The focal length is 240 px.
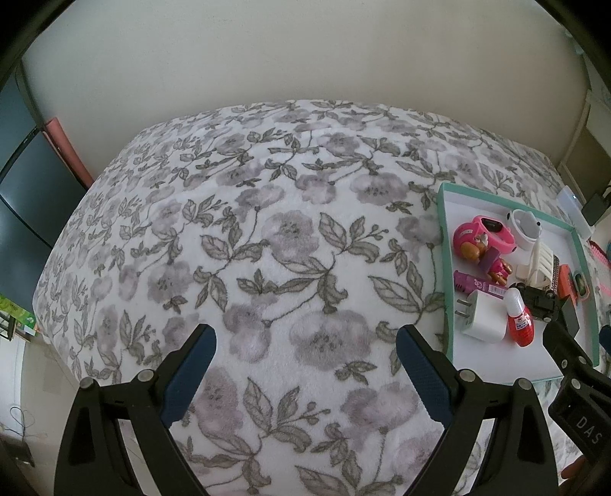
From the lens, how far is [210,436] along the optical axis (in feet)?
0.549

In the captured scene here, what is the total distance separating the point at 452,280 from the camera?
0.188 metres

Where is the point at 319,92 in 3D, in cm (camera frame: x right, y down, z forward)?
(3.7, -40.5, 45.4)

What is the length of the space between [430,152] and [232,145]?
35.1 centimetres

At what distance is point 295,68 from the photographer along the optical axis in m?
0.413

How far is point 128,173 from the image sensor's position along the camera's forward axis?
438mm

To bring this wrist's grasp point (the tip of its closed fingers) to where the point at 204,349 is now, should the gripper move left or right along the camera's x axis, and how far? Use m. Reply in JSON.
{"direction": "left", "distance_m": 0.046}

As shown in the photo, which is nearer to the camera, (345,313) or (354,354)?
(354,354)

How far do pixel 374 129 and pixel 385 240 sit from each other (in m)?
0.247

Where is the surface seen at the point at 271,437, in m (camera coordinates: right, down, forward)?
(-0.029, 0.157, 0.165)

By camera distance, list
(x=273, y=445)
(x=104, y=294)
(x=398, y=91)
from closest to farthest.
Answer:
(x=273, y=445) → (x=104, y=294) → (x=398, y=91)

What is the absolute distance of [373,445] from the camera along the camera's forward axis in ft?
0.497

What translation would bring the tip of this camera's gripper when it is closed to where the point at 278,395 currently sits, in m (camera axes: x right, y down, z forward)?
(-0.023, 0.085, 0.055)

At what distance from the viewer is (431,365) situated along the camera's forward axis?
7.4 centimetres

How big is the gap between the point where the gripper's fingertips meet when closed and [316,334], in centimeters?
8.7

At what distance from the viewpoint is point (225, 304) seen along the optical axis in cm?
23.6

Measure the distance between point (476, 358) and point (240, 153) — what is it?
0.447 metres

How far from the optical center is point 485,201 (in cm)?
23.9

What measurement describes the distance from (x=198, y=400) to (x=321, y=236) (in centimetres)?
22.2

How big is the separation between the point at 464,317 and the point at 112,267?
48.2 centimetres

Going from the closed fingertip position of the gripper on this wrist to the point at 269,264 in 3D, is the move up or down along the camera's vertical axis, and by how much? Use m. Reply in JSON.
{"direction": "up", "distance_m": 0.032}

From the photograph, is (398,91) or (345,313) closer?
(345,313)

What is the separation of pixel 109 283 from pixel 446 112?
758mm

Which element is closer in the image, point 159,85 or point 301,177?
point 301,177

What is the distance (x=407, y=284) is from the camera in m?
0.222

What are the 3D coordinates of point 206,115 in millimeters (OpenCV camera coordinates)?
(-267, -398, 506)

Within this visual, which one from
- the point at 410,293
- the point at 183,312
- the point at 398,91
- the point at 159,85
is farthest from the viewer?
the point at 159,85
